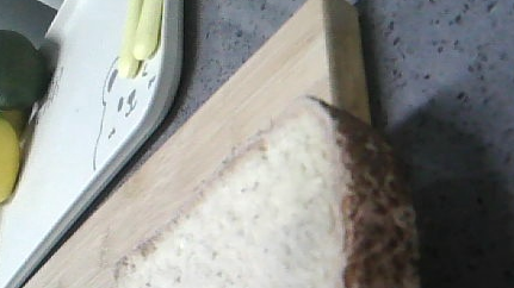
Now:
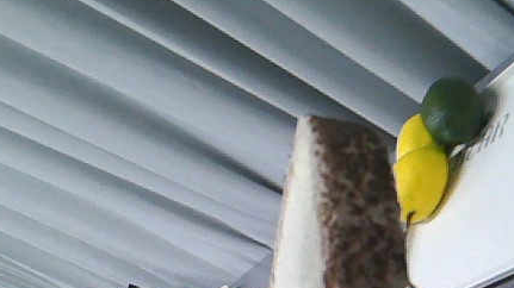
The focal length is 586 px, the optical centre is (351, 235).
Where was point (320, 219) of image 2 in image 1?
moved
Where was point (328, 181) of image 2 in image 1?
moved
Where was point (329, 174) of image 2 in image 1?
moved
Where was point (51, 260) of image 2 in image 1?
out of view
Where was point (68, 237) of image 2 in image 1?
out of view
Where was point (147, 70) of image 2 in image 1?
out of view
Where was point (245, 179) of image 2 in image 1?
out of view
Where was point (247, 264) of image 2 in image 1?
out of view
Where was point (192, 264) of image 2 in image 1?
out of view
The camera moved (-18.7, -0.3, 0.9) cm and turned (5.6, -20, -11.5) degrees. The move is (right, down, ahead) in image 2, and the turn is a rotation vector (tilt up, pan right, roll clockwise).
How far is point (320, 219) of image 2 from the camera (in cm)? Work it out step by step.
Same point in image 1: it moved, so can't triangulate
Depth ≈ 10.4 cm
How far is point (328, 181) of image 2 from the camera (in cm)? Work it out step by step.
Same point in image 1: it moved, so can't triangulate
Depth ≈ 10.6 cm
